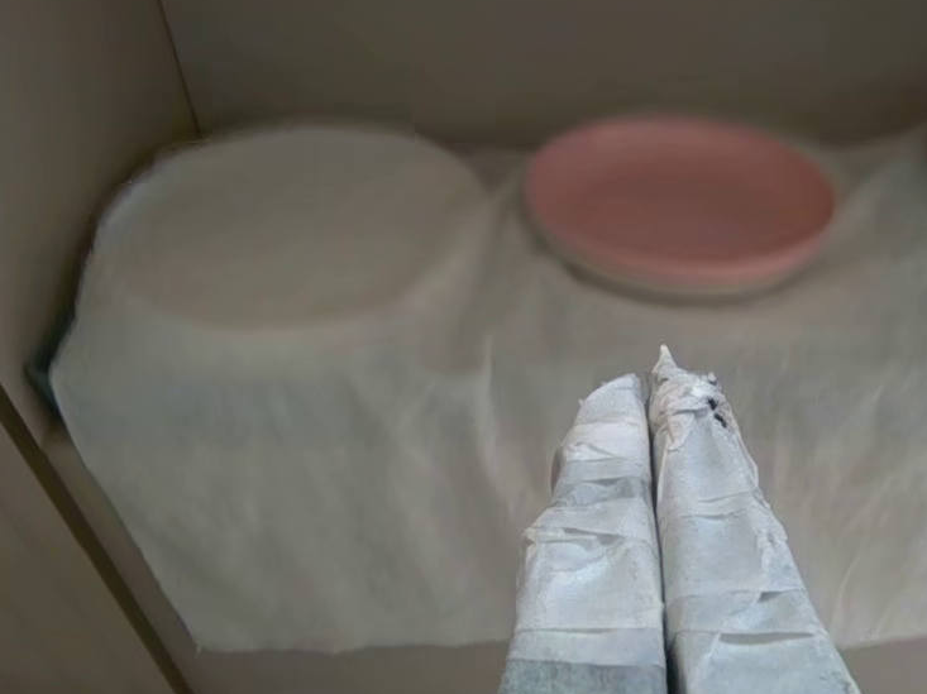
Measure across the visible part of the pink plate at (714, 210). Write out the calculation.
Actual size ≈ 18.2 cm
Edges: (528, 179), (826, 229)
Size in the image = √((826 - 528)² + (229 - 179)²) = 302 px
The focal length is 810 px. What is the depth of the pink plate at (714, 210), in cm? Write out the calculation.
Depth = focal length × actual size / size in the image = 810 × 18.2 / 302 = 48.8 cm
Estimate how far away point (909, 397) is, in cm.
45.6
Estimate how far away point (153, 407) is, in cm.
44.5
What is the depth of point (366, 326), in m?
0.44
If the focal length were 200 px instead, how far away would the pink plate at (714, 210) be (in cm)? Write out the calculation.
Depth = focal length × actual size / size in the image = 200 × 18.2 / 302 = 12.1 cm
